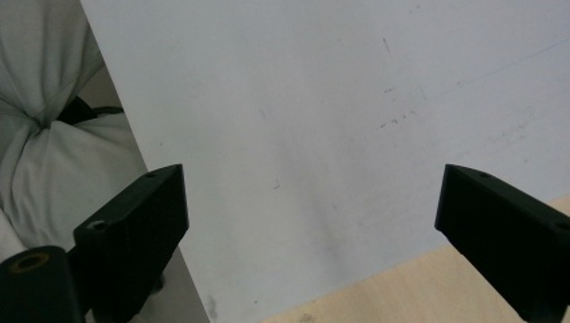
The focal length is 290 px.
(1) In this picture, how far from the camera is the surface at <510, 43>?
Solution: About 10.1 in from the camera.
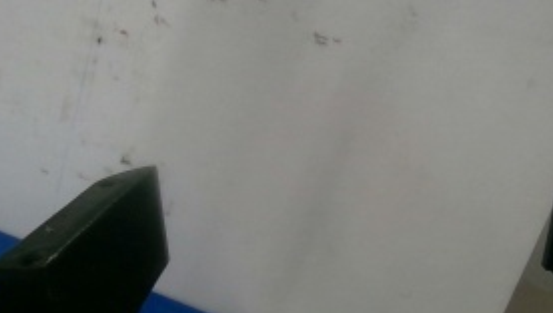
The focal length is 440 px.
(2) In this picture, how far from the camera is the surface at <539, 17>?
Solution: About 9.2 in from the camera.
